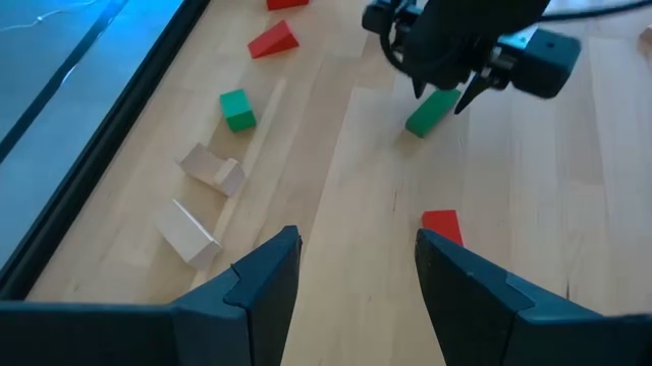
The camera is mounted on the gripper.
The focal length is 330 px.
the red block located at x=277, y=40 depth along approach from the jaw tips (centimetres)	37.6
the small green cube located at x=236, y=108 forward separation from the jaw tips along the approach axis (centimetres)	28.7
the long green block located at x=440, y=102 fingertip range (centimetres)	31.8
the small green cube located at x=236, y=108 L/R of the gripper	left
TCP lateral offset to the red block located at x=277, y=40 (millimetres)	79 left
